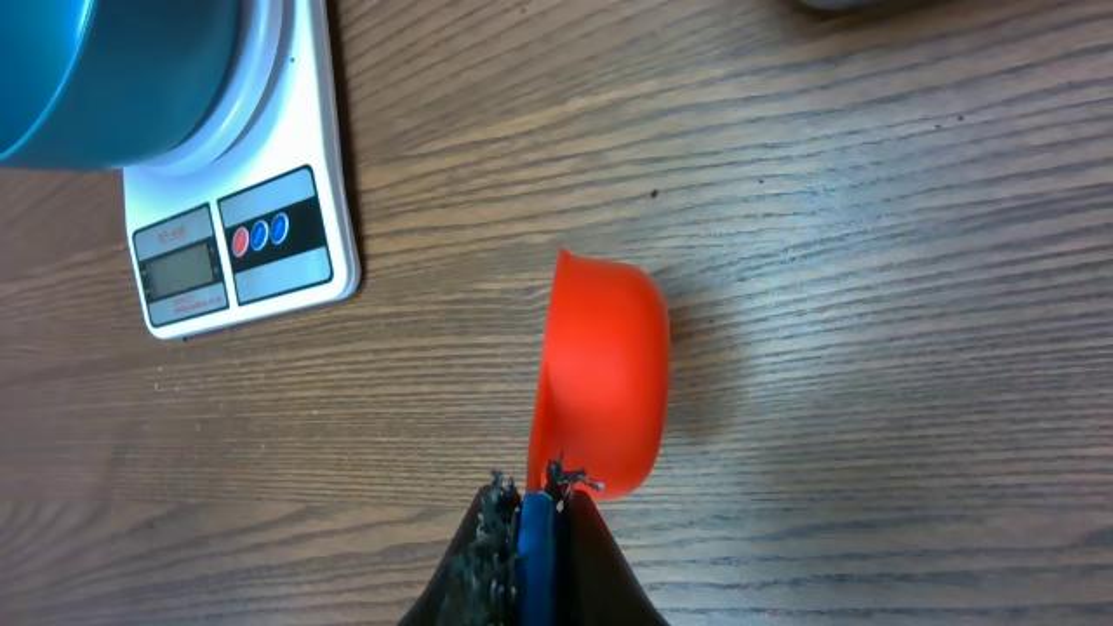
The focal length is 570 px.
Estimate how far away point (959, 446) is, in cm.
17.1
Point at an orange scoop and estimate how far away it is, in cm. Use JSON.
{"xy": [604, 353], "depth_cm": 13.3}
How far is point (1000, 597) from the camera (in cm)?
16.6
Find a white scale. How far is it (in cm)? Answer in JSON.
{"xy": [246, 254], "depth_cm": 28.1}
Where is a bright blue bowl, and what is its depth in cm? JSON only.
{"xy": [113, 63], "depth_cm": 20.6}
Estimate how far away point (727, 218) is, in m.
0.202
